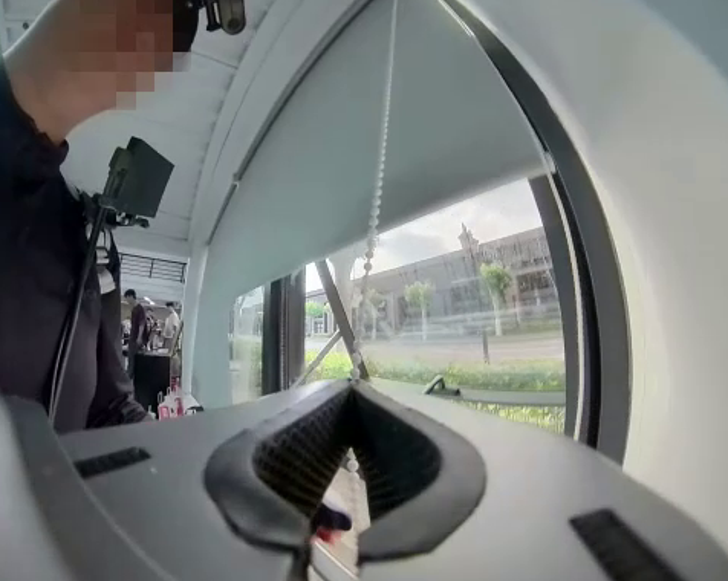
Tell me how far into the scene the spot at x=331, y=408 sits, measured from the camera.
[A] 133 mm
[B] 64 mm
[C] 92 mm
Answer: [C] 92 mm
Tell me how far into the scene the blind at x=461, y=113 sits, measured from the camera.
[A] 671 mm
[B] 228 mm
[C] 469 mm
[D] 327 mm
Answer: [D] 327 mm
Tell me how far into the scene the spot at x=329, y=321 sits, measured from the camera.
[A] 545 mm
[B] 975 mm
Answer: [B] 975 mm
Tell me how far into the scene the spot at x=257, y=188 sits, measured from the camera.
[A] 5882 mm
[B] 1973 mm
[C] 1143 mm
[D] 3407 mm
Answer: [C] 1143 mm
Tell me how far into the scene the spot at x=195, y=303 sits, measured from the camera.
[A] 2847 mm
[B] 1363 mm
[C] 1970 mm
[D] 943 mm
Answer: [A] 2847 mm
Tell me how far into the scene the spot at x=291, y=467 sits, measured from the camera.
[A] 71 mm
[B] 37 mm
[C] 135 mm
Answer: [A] 71 mm
